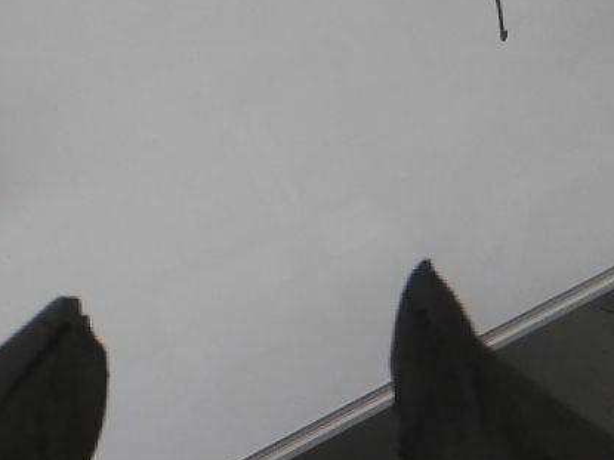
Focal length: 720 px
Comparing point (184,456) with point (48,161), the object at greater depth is point (184,456).
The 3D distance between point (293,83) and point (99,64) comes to 10.5 cm.
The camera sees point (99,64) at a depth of 34.4 cm.
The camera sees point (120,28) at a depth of 34.1 cm.
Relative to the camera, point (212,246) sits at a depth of 40.8 cm.
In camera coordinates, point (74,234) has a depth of 37.1 cm.
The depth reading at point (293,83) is 39.1 cm.
